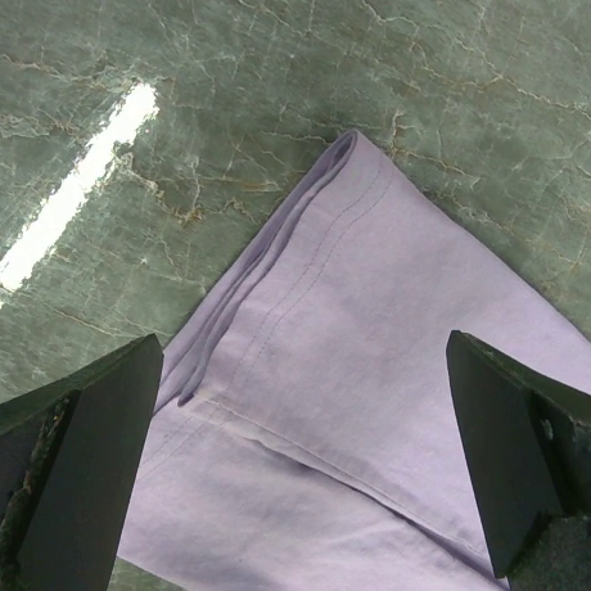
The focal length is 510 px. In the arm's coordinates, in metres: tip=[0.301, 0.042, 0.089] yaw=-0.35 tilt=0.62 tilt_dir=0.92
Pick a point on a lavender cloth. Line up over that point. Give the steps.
Lavender cloth: at (310, 468)
Where the gripper would land: (266, 277)
Offset right in the picture ≈ 0.018 m
Offset up in the picture ≈ -0.099 m
Picture right, in the arm's axes = (cos(yaw), sin(yaw)) = (cos(-0.35), sin(-0.35)) = (0.939, -0.343)
Picture up, in the arm's axes = (-sin(yaw), cos(yaw)) = (0.343, 0.939)
Move = offset right × picture right + offset up × picture up = 0.018 × (0.939, -0.343) + (-0.099) × (0.343, 0.939) = (-0.017, -0.099) m
Target = tip + move = (0.301, 0.042) + (-0.017, -0.099) = (0.284, -0.057) m
Length of the move = √((-0.017)² + (-0.099)²) = 0.100 m
Lined up before the move (within 0.02 m)? 0.100 ≥ 0.02, so no
